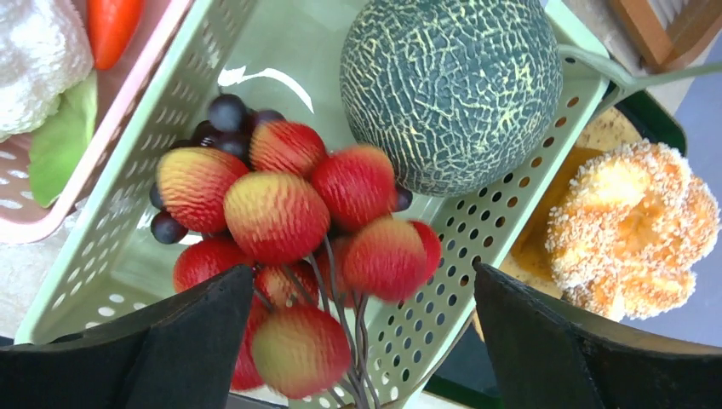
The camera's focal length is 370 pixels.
[request] In a horizontally flipped copy of this photo, is the green melon to the right or left of the dark grapes at (226, 115)?
[reply] Left
[request] Suppose the green melon and the dark grapes at (226, 115) switched positions. On which side of the dark grapes at (226, 115) would the green melon then be, right or left?
[reply] Left
